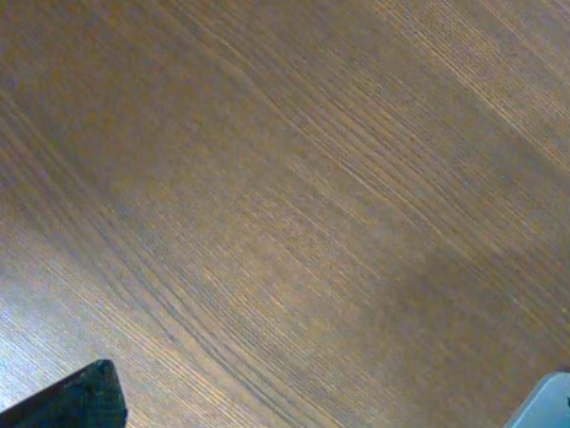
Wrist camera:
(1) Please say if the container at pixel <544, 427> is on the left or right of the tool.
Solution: right
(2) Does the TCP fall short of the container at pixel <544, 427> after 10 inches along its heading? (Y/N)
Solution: N
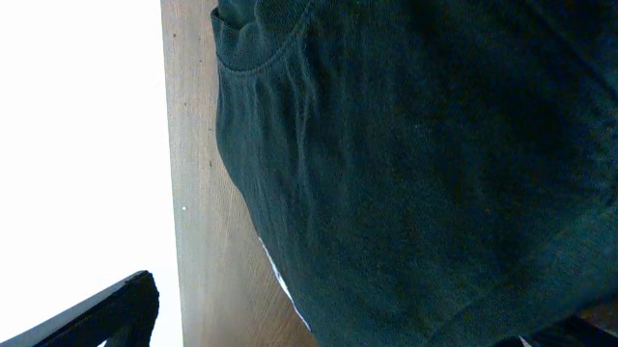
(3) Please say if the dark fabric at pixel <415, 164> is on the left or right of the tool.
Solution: right
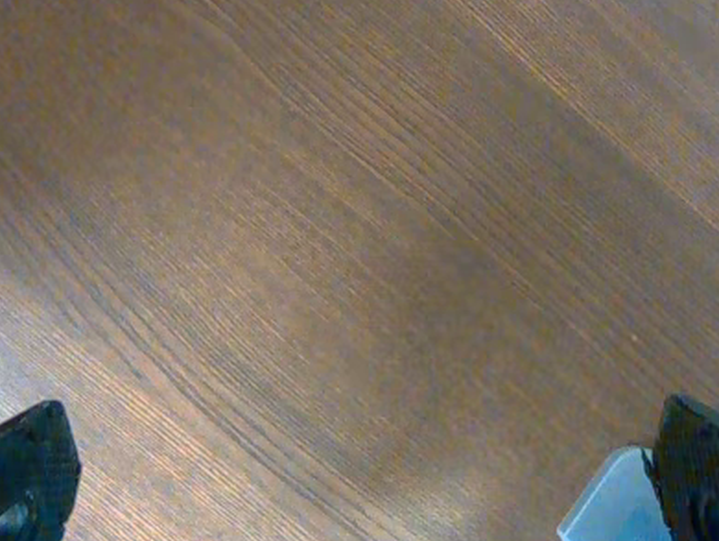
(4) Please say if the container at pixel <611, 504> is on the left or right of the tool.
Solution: right
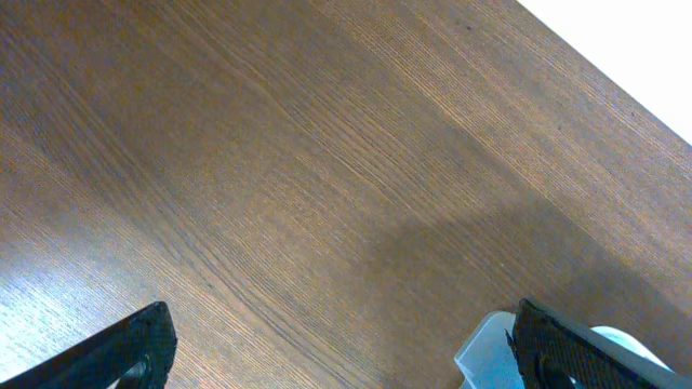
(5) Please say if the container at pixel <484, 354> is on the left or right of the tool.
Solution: right
